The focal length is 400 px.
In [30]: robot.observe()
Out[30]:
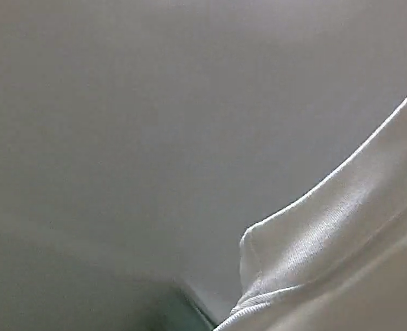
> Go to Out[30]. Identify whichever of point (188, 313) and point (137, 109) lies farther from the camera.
Point (188, 313)
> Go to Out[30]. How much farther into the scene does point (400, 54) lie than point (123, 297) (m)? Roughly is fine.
0.3 m
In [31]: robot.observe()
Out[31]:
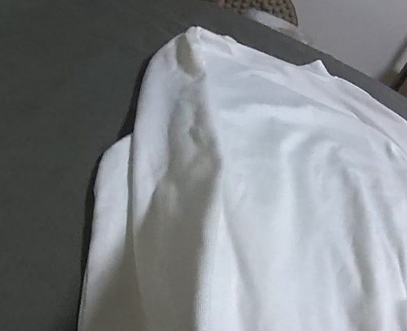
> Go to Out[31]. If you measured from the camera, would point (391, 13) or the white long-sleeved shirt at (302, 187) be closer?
The white long-sleeved shirt at (302, 187)
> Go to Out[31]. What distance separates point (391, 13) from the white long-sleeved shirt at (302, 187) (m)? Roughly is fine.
1.8 m
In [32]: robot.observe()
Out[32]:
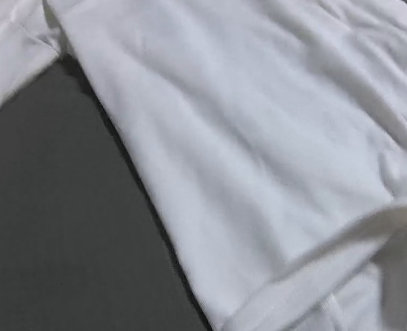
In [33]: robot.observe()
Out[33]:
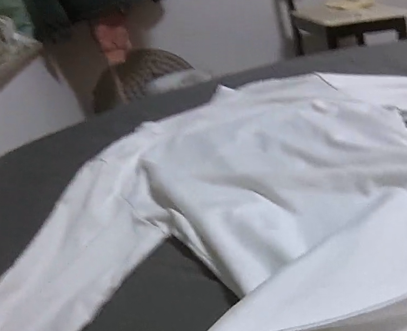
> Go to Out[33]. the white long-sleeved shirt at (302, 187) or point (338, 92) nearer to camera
The white long-sleeved shirt at (302, 187)
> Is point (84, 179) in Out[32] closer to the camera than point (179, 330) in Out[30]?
Yes
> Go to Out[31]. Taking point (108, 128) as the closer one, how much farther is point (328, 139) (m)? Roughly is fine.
0.1 m
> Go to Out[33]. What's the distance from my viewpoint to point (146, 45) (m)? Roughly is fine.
1.9 m
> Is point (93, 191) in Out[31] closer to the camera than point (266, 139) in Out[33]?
Yes
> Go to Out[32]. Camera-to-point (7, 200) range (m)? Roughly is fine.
0.2 m
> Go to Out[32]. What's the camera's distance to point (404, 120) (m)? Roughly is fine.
0.2 m
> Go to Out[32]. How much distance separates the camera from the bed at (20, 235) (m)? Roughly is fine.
0.2 m
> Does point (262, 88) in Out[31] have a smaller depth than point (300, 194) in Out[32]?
No
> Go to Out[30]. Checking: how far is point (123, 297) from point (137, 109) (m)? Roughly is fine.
0.8 m
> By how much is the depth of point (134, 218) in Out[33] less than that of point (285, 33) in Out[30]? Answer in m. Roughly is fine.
1.0 m
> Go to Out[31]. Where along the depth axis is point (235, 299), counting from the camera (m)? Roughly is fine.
0.2 m
